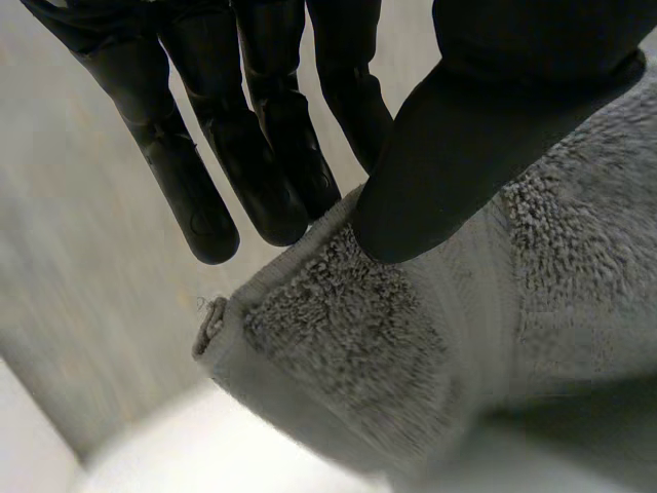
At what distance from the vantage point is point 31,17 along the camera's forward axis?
0.58 metres

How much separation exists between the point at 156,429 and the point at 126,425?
5.7cm

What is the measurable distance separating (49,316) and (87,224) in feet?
0.50

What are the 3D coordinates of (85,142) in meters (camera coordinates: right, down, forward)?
(-0.370, -0.164, 0.607)

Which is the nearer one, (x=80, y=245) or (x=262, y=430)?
(x=262, y=430)

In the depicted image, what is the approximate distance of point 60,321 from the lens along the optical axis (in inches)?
24.12

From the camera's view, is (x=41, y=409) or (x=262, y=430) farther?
(x=41, y=409)

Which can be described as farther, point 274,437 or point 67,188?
point 67,188

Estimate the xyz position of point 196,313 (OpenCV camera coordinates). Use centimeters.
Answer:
(-22.2, 10.6, 67.1)

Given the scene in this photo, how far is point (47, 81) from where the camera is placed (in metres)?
0.59

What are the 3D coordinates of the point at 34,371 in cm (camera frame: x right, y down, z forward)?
(-44.8, 18.4, 60.6)

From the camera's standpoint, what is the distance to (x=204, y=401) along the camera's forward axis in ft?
2.12

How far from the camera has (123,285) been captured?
2.086 feet

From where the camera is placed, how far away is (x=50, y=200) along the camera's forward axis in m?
0.60

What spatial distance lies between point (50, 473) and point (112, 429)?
0.321 ft

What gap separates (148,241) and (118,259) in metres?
0.05

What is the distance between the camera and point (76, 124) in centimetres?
60.1

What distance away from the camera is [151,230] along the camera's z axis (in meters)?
0.64

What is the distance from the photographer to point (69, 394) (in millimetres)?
622

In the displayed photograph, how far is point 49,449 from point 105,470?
84 millimetres

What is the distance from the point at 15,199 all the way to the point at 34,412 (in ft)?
1.03
